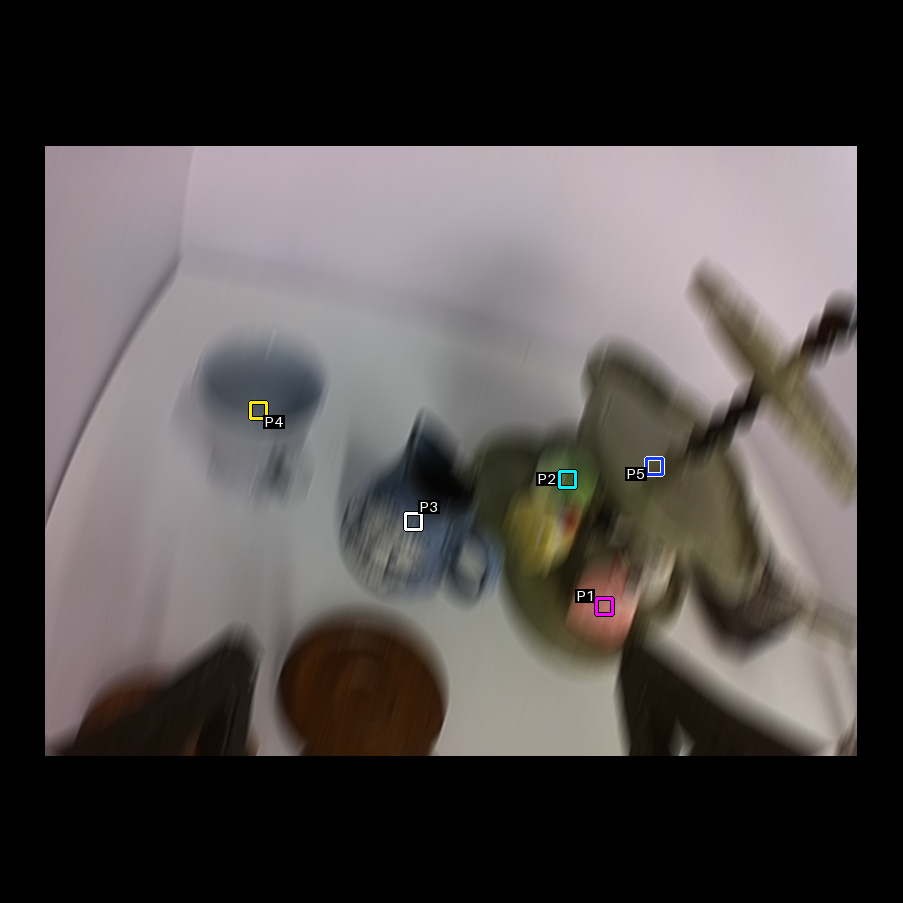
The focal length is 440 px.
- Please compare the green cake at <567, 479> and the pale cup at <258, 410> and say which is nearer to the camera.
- The pale cup, I think.
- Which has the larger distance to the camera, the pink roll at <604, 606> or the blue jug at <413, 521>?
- That's the pink roll.
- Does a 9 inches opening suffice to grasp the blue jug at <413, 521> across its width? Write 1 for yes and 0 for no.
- 1
